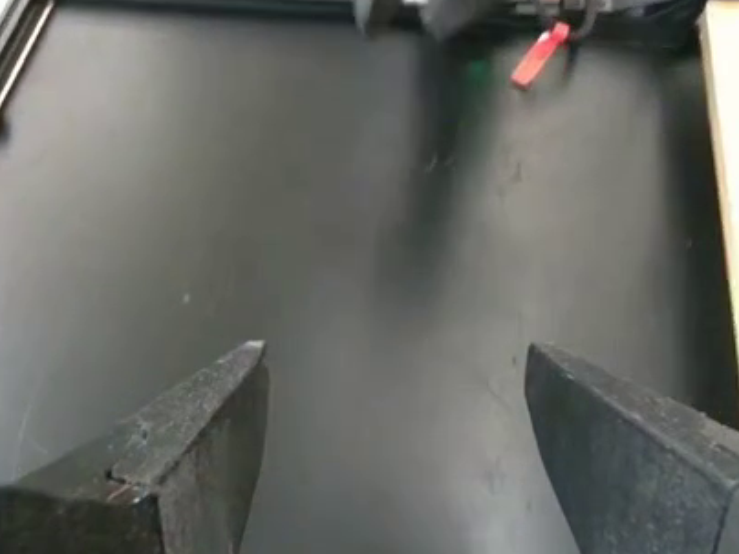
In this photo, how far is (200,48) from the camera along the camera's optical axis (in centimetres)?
45.8

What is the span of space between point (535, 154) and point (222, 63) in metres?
0.245

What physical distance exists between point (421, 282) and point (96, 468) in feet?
1.044

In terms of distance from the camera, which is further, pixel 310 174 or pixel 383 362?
pixel 310 174

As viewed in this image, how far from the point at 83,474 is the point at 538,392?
0.073 metres

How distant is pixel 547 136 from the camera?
415mm

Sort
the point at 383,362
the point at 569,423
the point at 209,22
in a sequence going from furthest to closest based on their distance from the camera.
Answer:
the point at 209,22
the point at 383,362
the point at 569,423

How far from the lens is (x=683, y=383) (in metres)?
0.344

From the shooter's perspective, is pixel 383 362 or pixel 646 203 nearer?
pixel 383 362

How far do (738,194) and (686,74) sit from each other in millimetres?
136

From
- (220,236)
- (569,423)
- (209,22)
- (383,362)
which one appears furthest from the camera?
(209,22)

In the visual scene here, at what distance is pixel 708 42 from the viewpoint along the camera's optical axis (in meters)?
0.394

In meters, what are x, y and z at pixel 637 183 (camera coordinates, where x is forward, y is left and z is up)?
(0.398, -0.177, 0.062)

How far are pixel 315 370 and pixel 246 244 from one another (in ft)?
0.321

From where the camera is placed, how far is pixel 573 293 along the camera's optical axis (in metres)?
0.367

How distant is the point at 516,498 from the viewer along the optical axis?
321mm

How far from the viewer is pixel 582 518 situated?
8.8 centimetres

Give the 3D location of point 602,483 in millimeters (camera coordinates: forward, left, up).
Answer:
(82, -32, -28)

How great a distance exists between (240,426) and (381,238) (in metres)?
0.306

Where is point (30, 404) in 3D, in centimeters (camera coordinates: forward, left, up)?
(34.7, 20.4, -7.7)

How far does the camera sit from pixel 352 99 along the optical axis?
0.433 metres

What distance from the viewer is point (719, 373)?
1.134 ft
